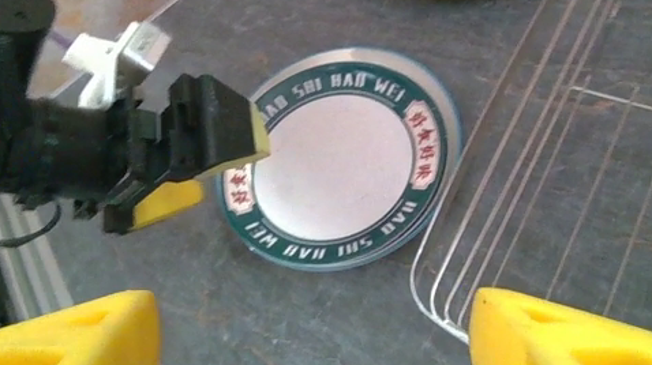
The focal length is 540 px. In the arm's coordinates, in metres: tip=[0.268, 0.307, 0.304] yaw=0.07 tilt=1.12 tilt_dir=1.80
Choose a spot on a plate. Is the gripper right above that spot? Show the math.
Plate: pixel (363, 124)
Where the gripper would land: below the picture
Offset right in the picture ≈ -0.044 m
Offset up in the picture ≈ 0.231 m
Picture right, in the arm's axes = (cos(yaw), sin(yaw)) = (cos(0.07), sin(0.07)) = (0.998, 0.070)
Picture up, in the arm's axes = (-sin(yaw), cos(yaw)) = (-0.070, 0.998)
Move = offset right × picture right + offset up × picture up = -0.044 × (0.998, 0.070) + 0.231 × (-0.070, 0.998) = (-0.060, 0.227) m
Target = tip + move = (0.268, 0.307) + (-0.060, 0.227) = (0.208, 0.534) m
Distance to move = √((-0.060)² + 0.227²) = 0.235 m
Lined up (within 0.02 m)? 0.235 ≥ 0.02, so no
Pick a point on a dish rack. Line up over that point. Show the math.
Dish rack: pixel (594, 199)
Where the gripper would land: below the picture
Offset right in the picture ≈ 0.109 m
Offset up in the picture ≈ 0.144 m
Picture right, in the arm's axes = (cos(yaw), sin(yaw)) = (cos(0.07), sin(0.07)) = (0.998, 0.070)
Picture up, in the arm's axes = (-sin(yaw), cos(yaw)) = (-0.070, 0.998)
Move = offset right × picture right + offset up × picture up = 0.109 × (0.998, 0.070) + 0.144 × (-0.070, 0.998) = (0.099, 0.151) m
Target = tip + move = (0.268, 0.307) + (0.099, 0.151) = (0.367, 0.458) m
Distance to move = √(0.099² + 0.151²) = 0.181 m
Lined up before moving (within 0.02 m)? 0.181 ≥ 0.02, so no
